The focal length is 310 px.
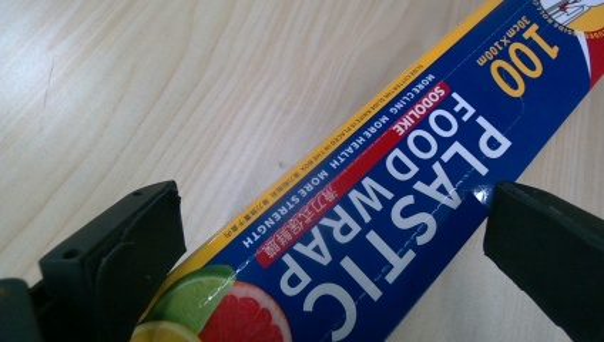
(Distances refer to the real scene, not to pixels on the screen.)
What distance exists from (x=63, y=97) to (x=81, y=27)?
46mm

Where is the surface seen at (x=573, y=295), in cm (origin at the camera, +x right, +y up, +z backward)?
(5.6, -2.6, -6.4)

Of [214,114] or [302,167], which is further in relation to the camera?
[214,114]

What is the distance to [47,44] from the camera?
6.55 inches

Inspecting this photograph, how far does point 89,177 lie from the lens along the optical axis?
0.142 meters

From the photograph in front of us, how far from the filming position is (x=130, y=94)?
15.9 cm

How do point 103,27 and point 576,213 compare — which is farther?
point 103,27

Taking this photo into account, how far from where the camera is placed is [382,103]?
102 mm

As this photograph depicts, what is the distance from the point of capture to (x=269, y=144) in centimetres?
15.4

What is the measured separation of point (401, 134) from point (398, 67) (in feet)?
0.309

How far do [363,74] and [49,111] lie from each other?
16.4cm

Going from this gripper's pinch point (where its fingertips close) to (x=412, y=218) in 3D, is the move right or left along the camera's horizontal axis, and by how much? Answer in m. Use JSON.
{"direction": "right", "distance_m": 0.019}

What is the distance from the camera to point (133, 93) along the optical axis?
0.159m

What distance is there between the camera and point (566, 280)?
0.065m

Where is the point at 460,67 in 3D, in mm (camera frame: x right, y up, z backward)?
(56, 37, -109)

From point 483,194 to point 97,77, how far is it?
184 mm

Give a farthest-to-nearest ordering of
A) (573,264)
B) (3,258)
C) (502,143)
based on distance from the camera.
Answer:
(3,258)
(502,143)
(573,264)

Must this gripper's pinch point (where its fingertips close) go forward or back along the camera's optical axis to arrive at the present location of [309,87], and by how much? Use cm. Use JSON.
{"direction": "forward", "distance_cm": 5.4}

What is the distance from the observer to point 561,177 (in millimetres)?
158

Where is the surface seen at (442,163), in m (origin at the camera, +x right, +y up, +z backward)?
(0.039, 0.002, -0.087)

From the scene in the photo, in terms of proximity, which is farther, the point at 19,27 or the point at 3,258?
the point at 19,27

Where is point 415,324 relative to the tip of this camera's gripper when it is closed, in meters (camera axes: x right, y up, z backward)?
(0.038, -0.057, -0.016)

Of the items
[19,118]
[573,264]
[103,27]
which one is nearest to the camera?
[573,264]

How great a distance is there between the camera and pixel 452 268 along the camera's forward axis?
13.8 cm

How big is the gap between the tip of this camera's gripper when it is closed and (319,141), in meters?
0.049

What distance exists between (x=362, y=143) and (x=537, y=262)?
50 mm

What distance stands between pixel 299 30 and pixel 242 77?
4.7 centimetres
